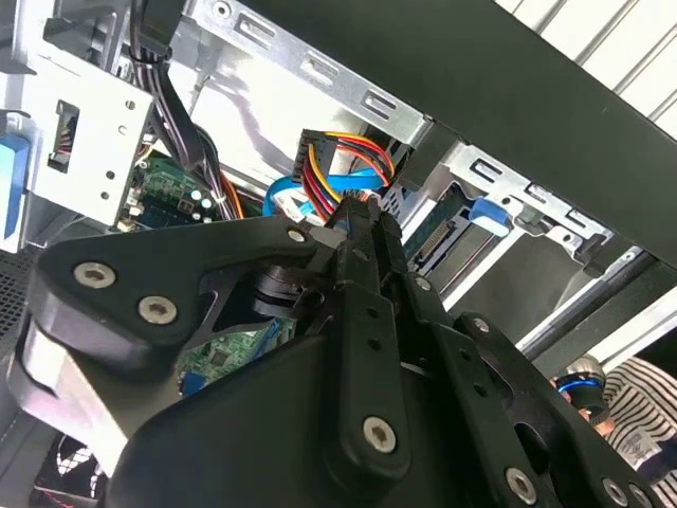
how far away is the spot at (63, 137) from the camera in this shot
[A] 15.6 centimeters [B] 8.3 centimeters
A
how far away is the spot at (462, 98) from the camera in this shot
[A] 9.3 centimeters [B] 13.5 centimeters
B
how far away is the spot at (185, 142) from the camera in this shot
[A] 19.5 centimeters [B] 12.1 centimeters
A
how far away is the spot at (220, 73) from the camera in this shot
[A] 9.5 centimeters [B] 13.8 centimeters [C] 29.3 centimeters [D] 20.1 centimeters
C
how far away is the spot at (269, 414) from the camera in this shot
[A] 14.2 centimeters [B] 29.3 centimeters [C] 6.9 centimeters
C
